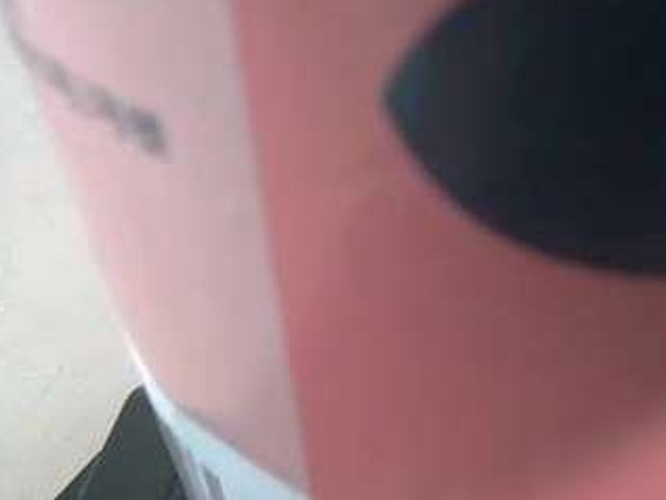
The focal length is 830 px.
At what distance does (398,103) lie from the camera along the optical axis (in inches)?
1.66

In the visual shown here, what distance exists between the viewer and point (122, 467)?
0.220 feet

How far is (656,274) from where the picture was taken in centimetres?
4.4

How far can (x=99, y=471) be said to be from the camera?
6.7cm

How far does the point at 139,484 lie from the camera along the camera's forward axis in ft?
0.21

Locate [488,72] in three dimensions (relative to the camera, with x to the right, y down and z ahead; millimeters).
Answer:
(8, -9, 41)

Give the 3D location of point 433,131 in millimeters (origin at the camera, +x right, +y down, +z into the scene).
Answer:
(5, -6, 42)

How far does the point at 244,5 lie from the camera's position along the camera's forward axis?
4.4 cm

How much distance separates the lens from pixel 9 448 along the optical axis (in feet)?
0.41

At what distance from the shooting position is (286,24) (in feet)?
0.14

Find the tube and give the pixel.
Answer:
(593, 248)
